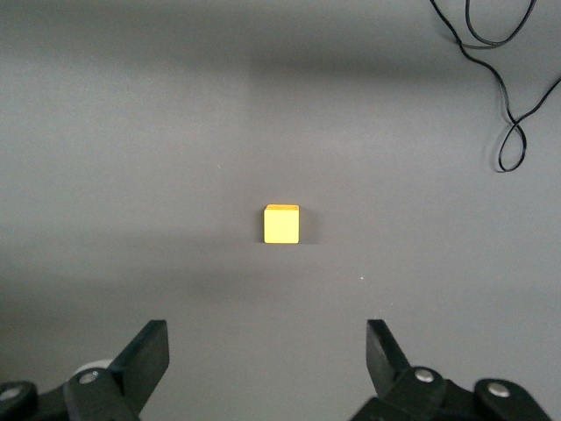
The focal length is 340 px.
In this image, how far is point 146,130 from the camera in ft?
1.743

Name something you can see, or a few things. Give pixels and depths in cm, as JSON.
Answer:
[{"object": "block", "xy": [281, 225], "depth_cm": 49.3}]

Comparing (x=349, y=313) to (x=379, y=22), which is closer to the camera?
(x=379, y=22)

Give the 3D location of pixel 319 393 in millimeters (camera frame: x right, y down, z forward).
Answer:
(65, 323, 600)

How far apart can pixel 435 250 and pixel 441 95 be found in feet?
0.800

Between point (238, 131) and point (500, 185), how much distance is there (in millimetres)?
422

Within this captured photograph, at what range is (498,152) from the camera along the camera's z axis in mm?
524

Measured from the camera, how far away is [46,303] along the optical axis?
0.584 metres

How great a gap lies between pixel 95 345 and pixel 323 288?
416mm

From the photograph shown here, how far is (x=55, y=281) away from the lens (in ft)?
1.895

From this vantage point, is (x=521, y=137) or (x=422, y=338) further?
(x=422, y=338)

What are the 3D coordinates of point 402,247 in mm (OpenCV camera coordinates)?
(196, 59, 552)

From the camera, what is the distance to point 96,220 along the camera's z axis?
55.8cm

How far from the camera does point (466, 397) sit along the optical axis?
3.99 inches

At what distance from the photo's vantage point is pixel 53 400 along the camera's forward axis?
10.2 centimetres

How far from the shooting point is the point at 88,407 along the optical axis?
8.8 cm

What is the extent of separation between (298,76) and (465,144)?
0.279m
